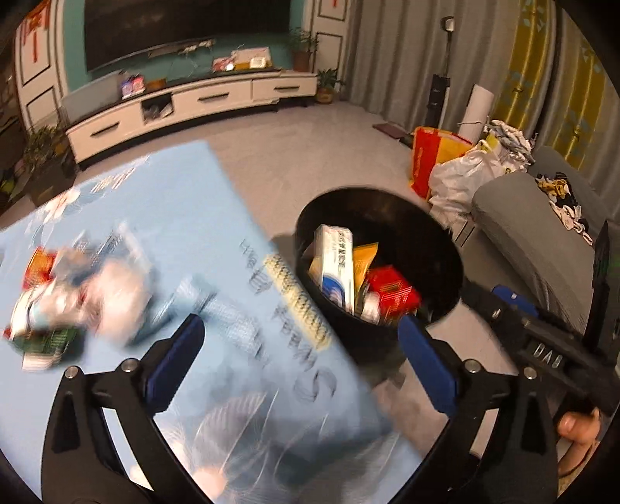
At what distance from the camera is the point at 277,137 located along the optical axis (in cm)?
142.8

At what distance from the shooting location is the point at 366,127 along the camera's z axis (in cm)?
171.3

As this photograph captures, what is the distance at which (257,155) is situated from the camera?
1250mm

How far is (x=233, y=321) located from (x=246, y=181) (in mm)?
985

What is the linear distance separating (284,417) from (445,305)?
0.23m

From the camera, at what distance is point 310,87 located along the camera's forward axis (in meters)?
1.74

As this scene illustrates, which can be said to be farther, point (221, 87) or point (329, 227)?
point (221, 87)

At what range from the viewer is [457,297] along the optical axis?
0.734ft

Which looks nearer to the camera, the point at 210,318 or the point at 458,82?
the point at 210,318

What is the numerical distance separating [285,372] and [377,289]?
20.6cm

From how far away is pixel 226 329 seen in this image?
0.610 feet

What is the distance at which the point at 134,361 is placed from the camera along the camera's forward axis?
0.06 meters

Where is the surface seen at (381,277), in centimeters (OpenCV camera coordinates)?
(12.5, 4.3, 35.2)

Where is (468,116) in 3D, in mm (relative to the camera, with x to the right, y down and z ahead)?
(1112, -879, 1094)

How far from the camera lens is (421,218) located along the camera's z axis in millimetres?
326

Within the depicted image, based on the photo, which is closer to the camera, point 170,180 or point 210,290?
point 210,290

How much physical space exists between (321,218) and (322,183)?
818 millimetres

